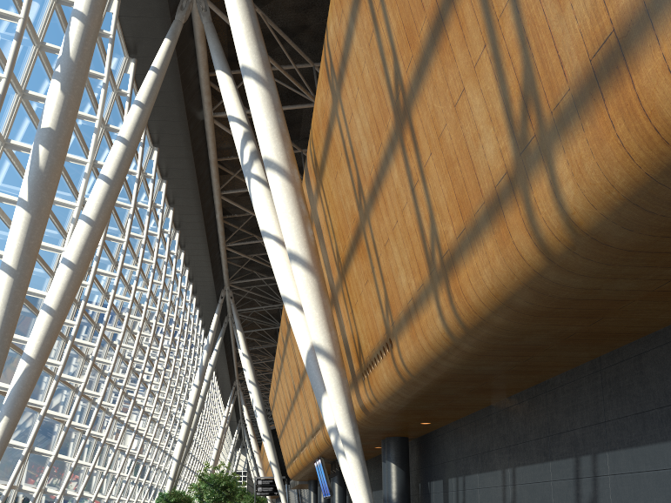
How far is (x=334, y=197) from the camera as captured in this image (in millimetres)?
12292

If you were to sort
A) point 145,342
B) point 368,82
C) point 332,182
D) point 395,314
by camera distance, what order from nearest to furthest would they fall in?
point 368,82, point 395,314, point 332,182, point 145,342

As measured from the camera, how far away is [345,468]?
14722 mm

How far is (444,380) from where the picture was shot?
9868 mm

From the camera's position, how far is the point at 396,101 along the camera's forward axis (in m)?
8.17

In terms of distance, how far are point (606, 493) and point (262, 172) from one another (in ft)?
39.0

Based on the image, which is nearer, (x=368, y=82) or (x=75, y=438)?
(x=368, y=82)

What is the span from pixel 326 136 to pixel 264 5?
14944 millimetres

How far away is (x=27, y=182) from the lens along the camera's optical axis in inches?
529

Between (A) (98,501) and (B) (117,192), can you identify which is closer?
(B) (117,192)

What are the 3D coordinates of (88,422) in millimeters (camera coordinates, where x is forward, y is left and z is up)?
(27583, 9084, -6239)

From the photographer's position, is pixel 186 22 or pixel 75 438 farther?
pixel 75 438

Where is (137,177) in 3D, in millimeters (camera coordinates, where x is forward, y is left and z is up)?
(24311, 6133, 2231)

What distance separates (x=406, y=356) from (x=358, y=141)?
2820 millimetres

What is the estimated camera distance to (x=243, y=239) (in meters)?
44.9

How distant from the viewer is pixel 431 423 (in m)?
14.5

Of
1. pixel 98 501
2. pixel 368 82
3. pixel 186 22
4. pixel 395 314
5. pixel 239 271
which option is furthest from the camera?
pixel 239 271

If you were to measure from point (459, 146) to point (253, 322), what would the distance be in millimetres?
58228

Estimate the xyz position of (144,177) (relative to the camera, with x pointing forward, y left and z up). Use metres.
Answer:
(27.57, 6.68, 2.53)

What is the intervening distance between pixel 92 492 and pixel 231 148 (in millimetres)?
15784

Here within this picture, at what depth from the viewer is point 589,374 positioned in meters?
8.64

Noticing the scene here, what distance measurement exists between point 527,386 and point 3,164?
11.5 metres

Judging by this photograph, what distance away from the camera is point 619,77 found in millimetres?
4249
